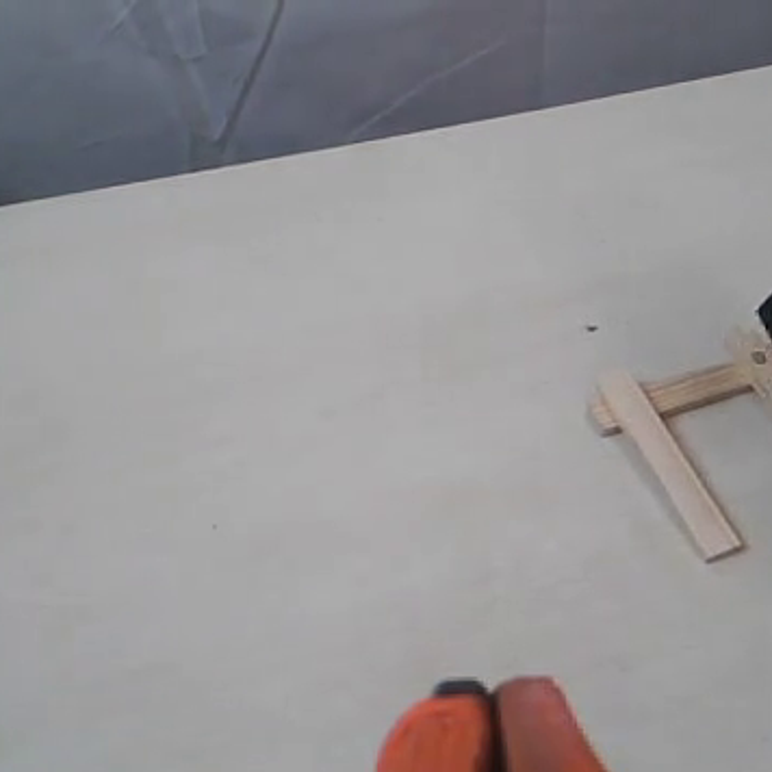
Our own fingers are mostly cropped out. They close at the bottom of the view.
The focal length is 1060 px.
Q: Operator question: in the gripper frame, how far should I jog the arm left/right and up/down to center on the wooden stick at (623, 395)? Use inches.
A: Right 3 inches; down 3 inches.
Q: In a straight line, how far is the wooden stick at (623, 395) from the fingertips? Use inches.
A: Approximately 17 inches.
